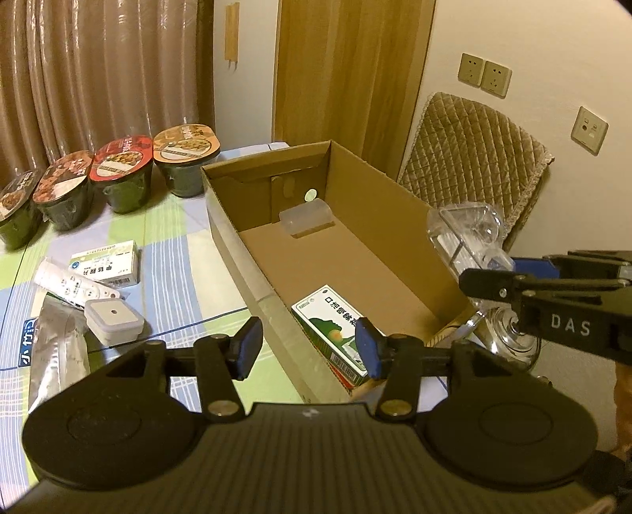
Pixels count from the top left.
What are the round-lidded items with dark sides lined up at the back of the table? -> They look like packaged bowls or cups of instant food with printed lids.
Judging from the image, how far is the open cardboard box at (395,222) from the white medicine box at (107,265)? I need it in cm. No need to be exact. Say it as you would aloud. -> forty-one centimetres
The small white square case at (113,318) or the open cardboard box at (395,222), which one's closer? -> the small white square case
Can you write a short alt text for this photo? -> Robot grippers reach toward an open cardboard box on a table with a checked cloth, next to food bowls and small packages.
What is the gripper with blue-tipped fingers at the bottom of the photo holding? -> Nothing
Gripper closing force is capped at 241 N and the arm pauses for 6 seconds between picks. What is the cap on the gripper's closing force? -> 241 N
